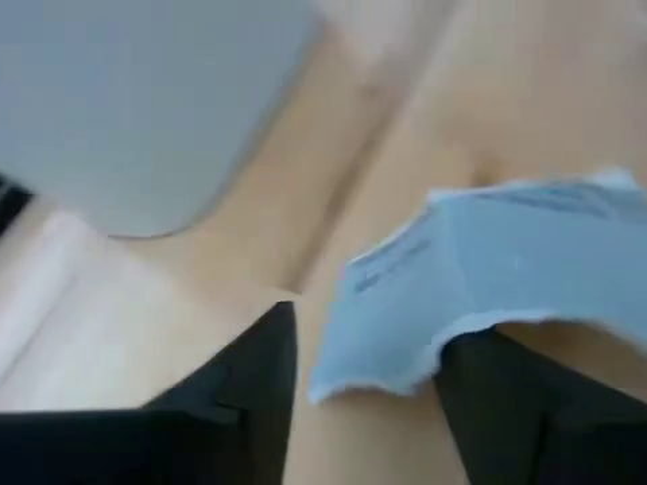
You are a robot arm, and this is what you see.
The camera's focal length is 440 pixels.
Does pixel (202, 301) appear closer to the camera than the pale whitish wrapper at (526, 256) in this picture? no
is pixel (368, 143) further away than 30 cm from cam no
How far does the pale whitish wrapper at (526, 256) sit from pixel (378, 349), in cm? 4.4 cm
Relative to the camera, is pixel (378, 349) farther off than pixel (321, 240)? no
